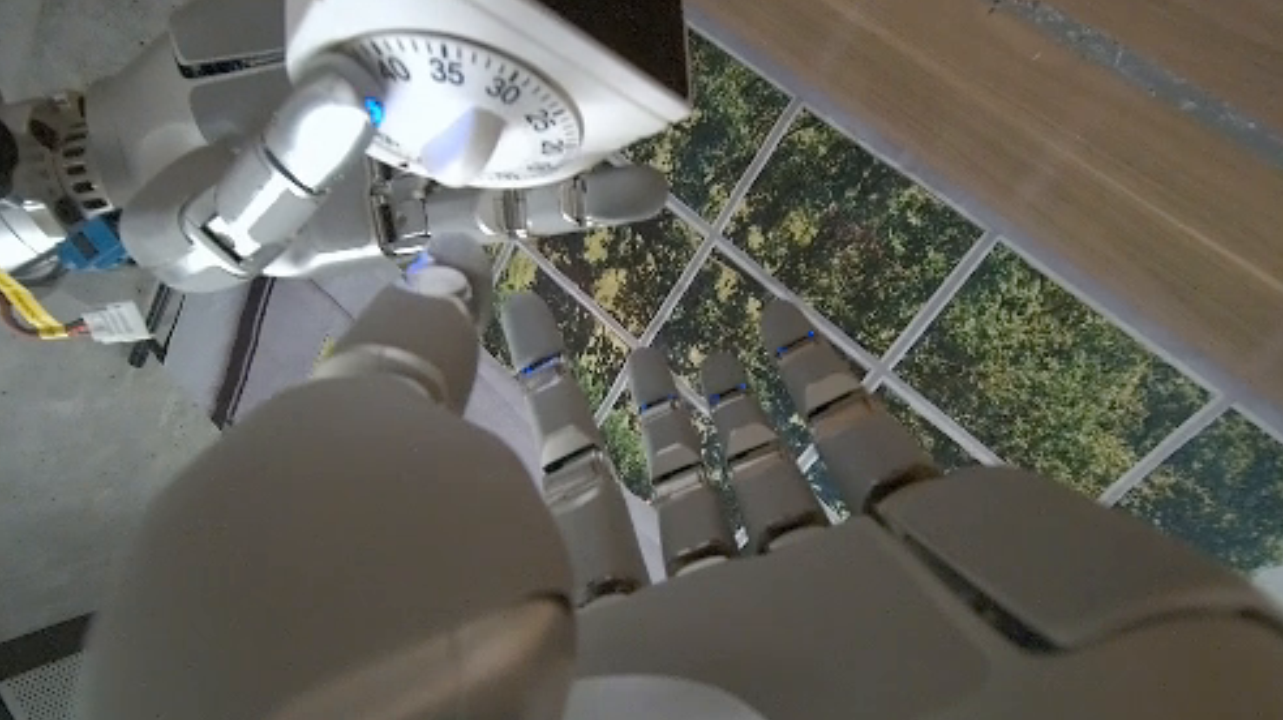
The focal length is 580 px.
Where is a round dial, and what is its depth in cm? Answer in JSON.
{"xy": [481, 126], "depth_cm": 13.9}
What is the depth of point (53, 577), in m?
1.19
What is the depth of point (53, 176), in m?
0.20
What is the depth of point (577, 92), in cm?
13.7
